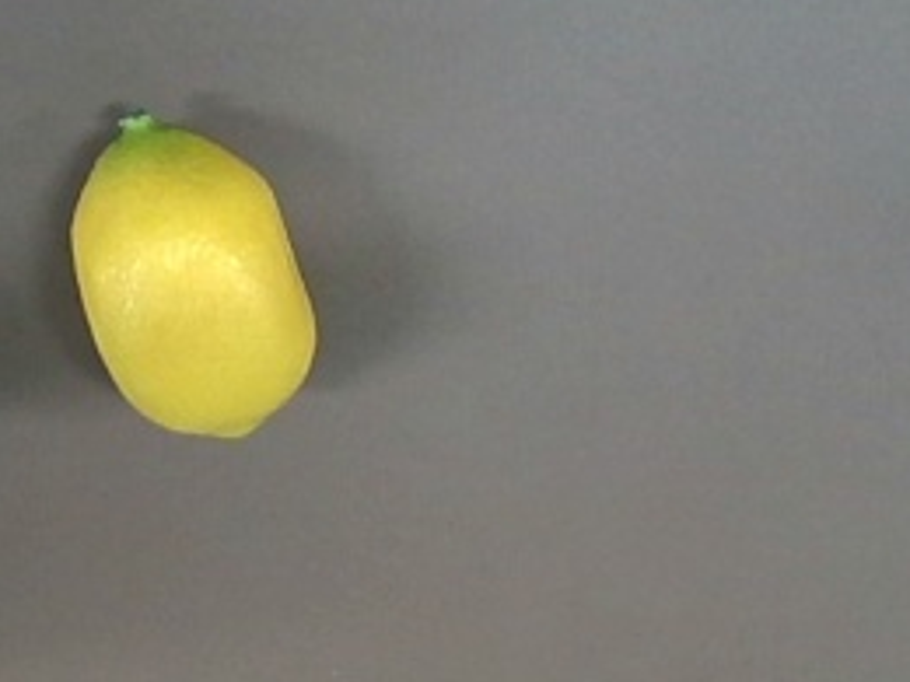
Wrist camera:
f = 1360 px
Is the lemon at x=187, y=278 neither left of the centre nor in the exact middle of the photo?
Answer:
No
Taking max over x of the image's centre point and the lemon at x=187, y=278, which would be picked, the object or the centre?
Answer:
The centre
